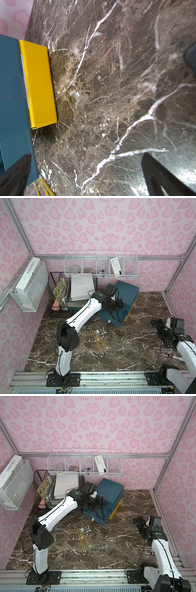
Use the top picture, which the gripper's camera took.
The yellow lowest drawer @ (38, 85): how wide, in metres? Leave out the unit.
0.068
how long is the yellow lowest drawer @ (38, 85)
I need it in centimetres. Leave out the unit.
20.4
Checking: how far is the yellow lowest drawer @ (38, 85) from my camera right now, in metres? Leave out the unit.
0.277
